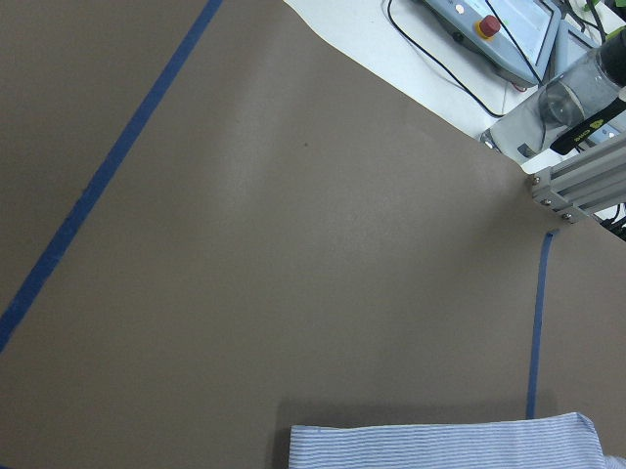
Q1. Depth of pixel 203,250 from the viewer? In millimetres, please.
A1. 317 millimetres

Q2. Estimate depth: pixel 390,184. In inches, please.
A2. 16.2 inches

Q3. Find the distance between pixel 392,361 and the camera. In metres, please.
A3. 0.356 metres

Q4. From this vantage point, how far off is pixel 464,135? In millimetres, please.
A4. 475 millimetres

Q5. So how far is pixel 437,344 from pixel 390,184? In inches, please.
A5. 5.7 inches

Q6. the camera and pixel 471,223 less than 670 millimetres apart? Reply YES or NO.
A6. YES

